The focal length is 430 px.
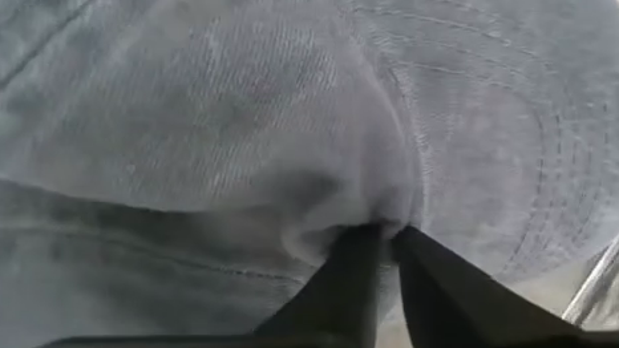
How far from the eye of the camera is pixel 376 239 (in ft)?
0.32

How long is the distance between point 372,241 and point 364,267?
1.5 centimetres

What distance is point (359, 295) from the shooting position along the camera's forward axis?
0.227 ft

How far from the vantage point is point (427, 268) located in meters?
0.08

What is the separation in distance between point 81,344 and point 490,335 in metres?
0.05

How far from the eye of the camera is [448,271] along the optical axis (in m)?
0.08

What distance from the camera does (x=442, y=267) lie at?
0.08 m

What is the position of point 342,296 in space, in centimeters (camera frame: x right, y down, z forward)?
(0.5, 2.0, 6.9)

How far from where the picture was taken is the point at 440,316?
71mm

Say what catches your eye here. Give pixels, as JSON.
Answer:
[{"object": "stitched brim", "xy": [550, 120]}]

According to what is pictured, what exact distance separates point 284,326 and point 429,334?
1.23 inches

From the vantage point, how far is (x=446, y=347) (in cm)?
6.8

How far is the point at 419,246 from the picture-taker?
8.9 centimetres

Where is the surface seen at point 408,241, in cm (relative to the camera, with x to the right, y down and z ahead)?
(2.2, 1.5, 9.4)
